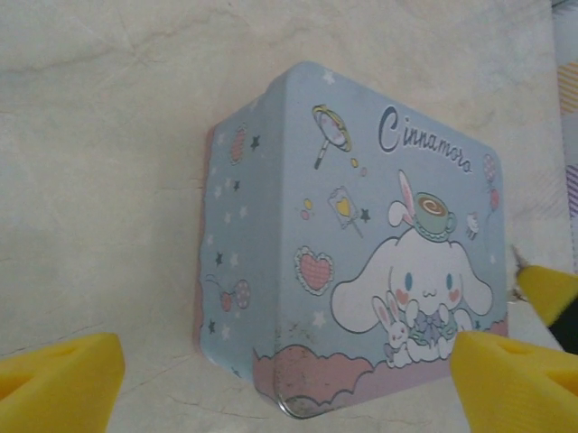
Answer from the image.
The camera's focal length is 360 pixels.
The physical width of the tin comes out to 5.0 inches.
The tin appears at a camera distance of 4.9 inches.
